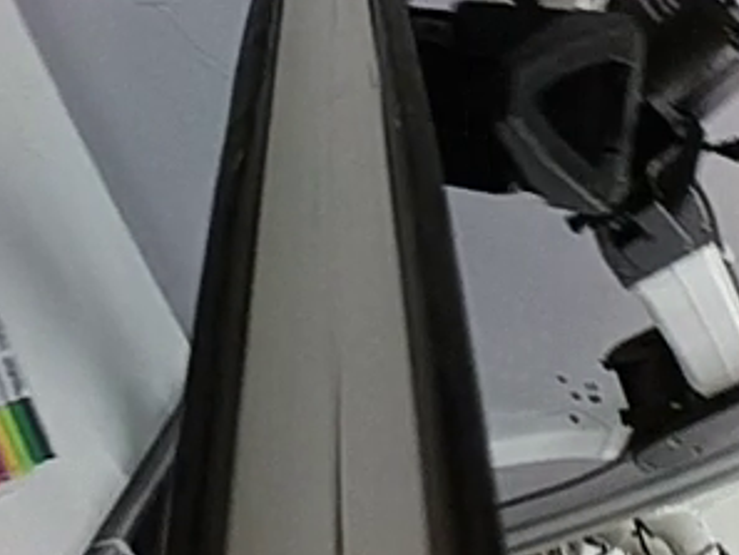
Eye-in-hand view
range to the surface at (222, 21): 27.1 inches
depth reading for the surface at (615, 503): 30.2 inches
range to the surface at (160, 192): 29.3 inches
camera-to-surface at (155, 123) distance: 28.5 inches
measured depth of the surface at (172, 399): 27.3 inches
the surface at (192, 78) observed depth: 27.9 inches
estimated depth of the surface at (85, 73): 28.1 inches
